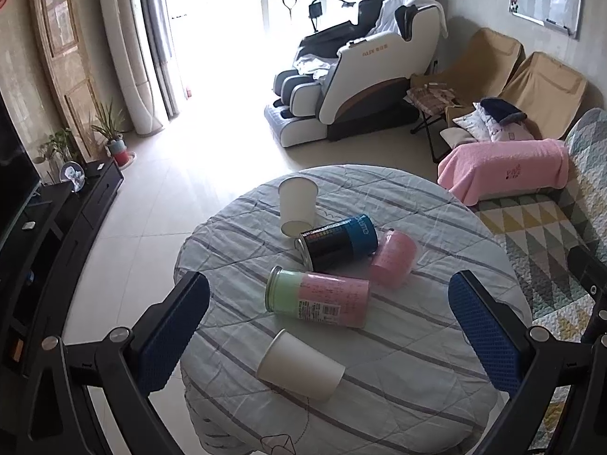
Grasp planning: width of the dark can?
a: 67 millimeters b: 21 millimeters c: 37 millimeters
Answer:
a: 67 millimeters
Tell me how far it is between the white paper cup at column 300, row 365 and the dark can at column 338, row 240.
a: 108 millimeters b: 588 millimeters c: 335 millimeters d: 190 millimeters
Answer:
d: 190 millimeters
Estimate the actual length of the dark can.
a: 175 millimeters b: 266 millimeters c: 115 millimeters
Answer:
c: 115 millimeters
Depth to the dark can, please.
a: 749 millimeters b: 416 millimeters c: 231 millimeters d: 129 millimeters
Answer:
b: 416 millimeters
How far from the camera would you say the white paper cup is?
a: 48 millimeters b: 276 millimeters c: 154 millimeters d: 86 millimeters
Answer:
b: 276 millimeters
